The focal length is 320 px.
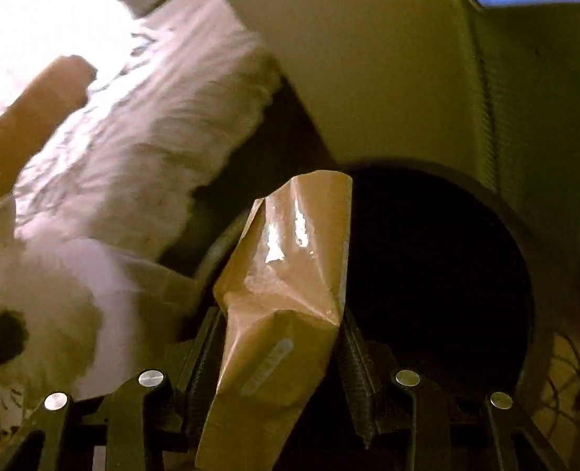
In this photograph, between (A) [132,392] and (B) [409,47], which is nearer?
(A) [132,392]

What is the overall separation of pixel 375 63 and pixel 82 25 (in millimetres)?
2573

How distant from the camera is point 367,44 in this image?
411 millimetres

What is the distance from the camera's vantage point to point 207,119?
27.29 inches

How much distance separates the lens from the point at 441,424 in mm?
62

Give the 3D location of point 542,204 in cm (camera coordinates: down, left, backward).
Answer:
(-4.0, -31.5, -31.4)

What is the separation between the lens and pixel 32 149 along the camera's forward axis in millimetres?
1796

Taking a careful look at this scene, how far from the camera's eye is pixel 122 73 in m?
1.862

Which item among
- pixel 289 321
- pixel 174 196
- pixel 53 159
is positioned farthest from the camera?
pixel 53 159

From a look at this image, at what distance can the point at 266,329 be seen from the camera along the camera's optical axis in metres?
0.095

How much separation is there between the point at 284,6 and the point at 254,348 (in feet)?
1.577

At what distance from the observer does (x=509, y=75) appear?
230mm

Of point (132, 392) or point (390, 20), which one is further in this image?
point (390, 20)

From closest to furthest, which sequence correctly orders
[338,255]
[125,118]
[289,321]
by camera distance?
[289,321] → [338,255] → [125,118]

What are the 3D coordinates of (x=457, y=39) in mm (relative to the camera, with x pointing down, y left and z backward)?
(-268, -231, -341)

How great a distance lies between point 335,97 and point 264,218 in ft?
1.496

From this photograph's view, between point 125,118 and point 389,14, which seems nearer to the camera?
point 389,14

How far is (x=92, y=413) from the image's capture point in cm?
6.3

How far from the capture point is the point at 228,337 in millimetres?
104

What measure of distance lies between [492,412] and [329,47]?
50.3 cm

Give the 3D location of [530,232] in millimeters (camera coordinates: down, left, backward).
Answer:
(-3, -159, -172)

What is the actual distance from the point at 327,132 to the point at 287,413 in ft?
1.911

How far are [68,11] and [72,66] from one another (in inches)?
19.84
